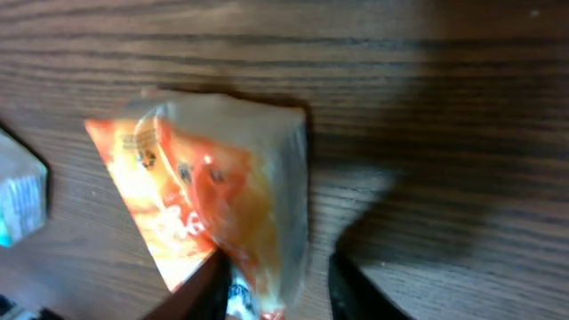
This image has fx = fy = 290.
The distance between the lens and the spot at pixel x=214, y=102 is 7.5 centimeters.
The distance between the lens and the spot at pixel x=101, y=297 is 24.2 centimeters.
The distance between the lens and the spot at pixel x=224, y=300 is 8.7 centimeters.
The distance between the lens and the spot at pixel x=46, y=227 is 20.9 centimeters.
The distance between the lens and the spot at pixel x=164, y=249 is 9.0 centimeters.
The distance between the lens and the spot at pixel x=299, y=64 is 6.9 centimeters.
